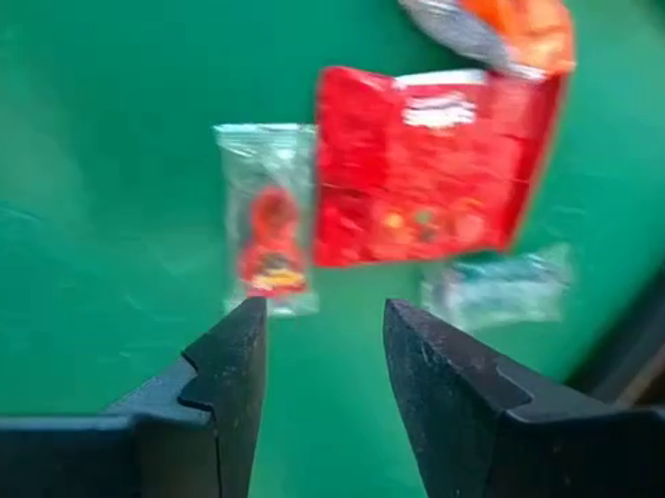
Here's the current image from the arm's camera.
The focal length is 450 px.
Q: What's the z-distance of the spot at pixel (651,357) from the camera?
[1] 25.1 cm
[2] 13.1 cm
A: 1
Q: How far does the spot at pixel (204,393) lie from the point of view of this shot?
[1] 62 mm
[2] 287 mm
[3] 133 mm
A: 1
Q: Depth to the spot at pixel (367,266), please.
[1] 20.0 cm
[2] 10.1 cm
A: 1
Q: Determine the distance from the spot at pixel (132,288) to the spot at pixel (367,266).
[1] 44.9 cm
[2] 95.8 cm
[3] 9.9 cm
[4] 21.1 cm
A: 3
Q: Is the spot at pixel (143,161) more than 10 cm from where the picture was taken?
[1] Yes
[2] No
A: 1
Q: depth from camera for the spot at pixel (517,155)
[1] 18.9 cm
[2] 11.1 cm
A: 1
